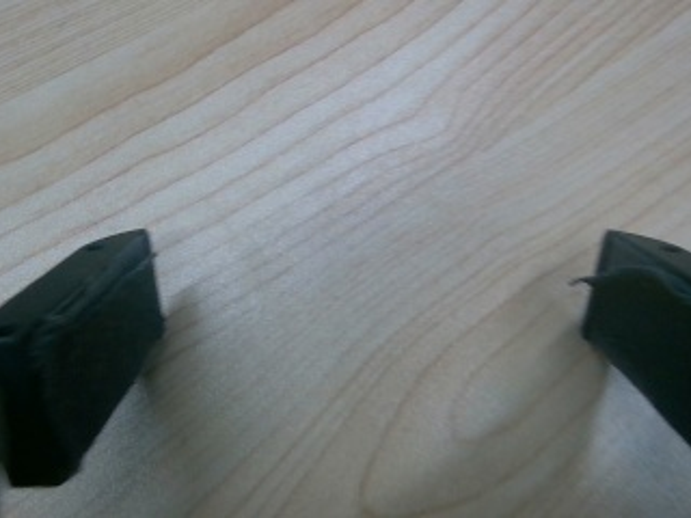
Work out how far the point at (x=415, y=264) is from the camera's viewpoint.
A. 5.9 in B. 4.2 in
B. 4.2 in
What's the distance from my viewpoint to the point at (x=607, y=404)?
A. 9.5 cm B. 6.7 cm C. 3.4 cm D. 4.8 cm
A. 9.5 cm
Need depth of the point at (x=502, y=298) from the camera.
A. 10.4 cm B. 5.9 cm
A. 10.4 cm
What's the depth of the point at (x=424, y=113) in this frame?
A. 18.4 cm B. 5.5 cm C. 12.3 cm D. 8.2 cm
C. 12.3 cm
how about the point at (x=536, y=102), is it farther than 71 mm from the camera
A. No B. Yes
B. Yes
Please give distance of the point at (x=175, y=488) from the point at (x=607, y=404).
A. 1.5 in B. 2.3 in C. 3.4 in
C. 3.4 in
